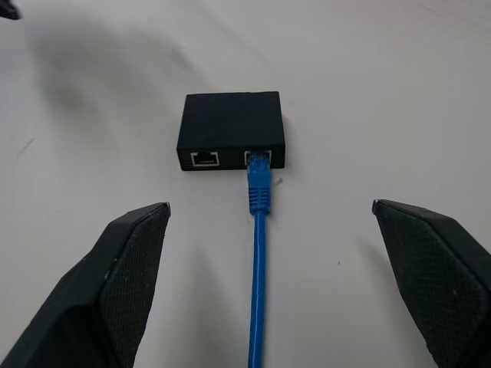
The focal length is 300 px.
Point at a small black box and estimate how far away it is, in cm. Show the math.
Pixel: (225, 126)
Opposite edges: (180, 132), (283, 129)
Size in pixels = √((283 - 180)² + (132 - 129)²) = 103 px
Physical size ≈ 5.7 cm
Distance = focal length · physical size / size in pixels = 300 · 5.7 / 103 = 16.6 cm
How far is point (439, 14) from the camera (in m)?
0.286
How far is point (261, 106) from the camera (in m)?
0.178
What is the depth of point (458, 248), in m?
0.065
